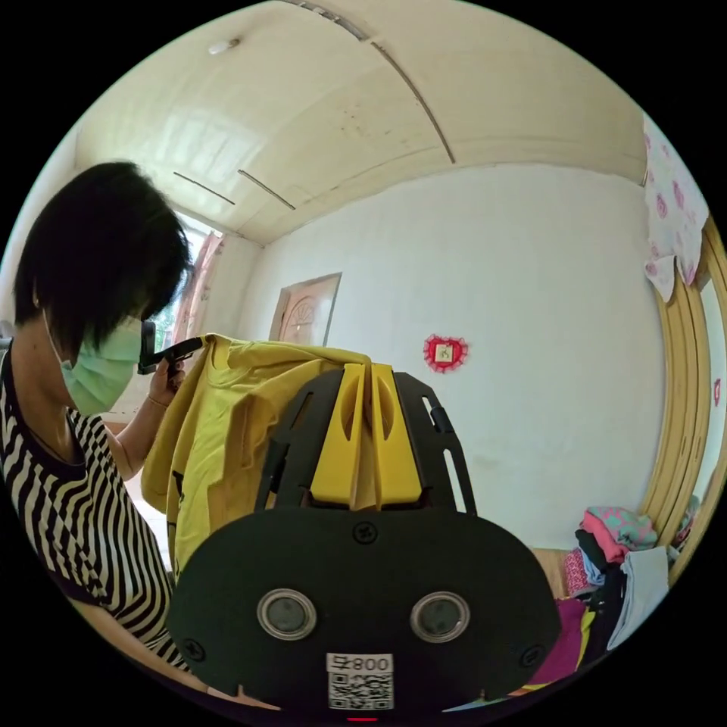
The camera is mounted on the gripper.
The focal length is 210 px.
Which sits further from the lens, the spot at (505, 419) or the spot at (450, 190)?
the spot at (450, 190)
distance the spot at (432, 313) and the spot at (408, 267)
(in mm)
387 millimeters
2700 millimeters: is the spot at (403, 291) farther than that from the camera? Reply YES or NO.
NO
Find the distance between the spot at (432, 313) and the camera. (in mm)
1185 millimeters
